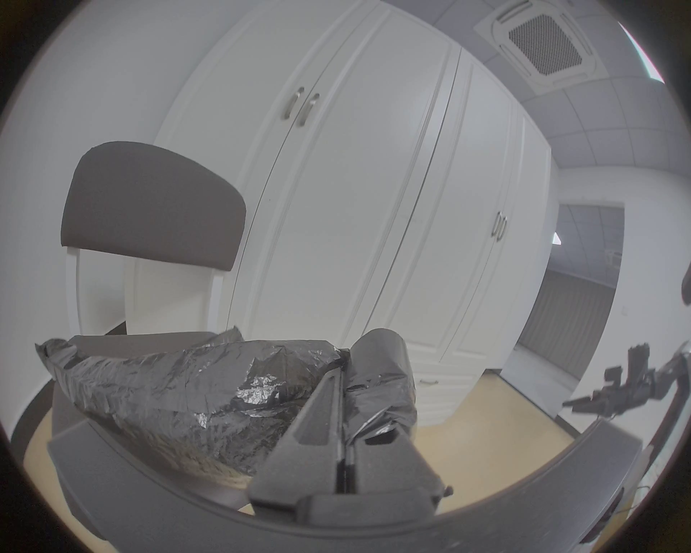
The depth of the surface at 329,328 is 54.5 centimetres.
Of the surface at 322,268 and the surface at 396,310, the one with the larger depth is the surface at 396,310.
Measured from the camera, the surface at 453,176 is 50.8 centimetres away.
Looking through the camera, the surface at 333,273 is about 50.7 centimetres away.
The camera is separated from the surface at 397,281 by 55.3 centimetres.
